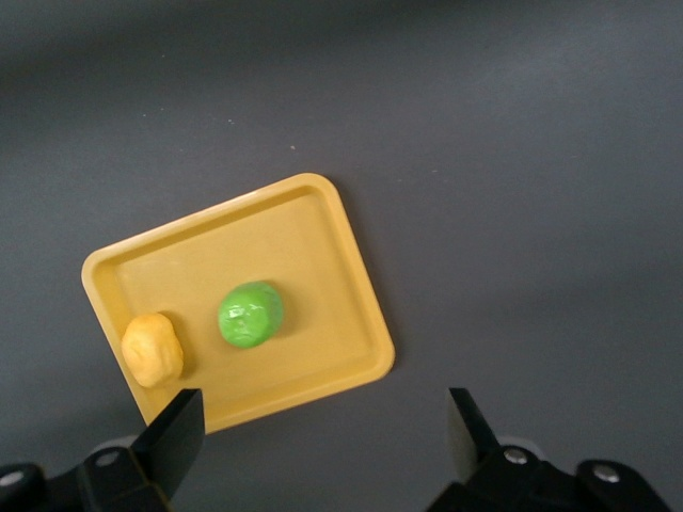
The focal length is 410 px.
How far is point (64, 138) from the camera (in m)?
0.49
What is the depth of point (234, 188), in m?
0.50
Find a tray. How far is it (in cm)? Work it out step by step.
Pixel: (283, 235)
Edges: (200, 211), (273, 412)
Apparent size = √((273 − 200)² + (412 − 211)²) = 214 px
True size ≈ 26.1 cm
Distance from the camera = focal length × true size / apparent size = 410 × 26.1 / 214 = 50.0 cm
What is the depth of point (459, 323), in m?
0.52
